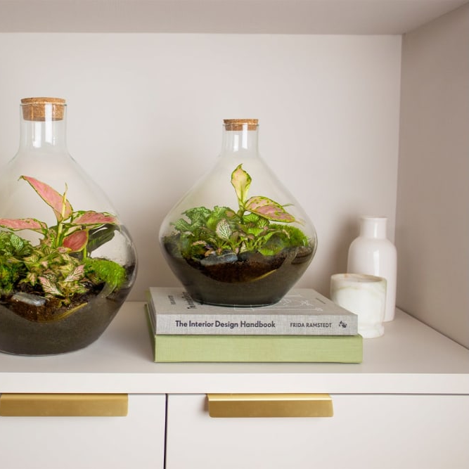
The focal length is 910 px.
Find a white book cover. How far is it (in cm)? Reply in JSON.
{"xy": [252, 318], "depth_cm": 93.8}
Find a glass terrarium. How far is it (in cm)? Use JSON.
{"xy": [41, 247], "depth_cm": 90.2}
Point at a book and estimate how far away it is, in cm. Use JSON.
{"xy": [255, 348], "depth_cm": 93.1}
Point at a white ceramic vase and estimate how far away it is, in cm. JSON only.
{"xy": [375, 257], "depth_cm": 110.1}
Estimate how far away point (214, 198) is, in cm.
98.9
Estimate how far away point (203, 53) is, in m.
1.166
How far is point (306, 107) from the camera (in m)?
1.173
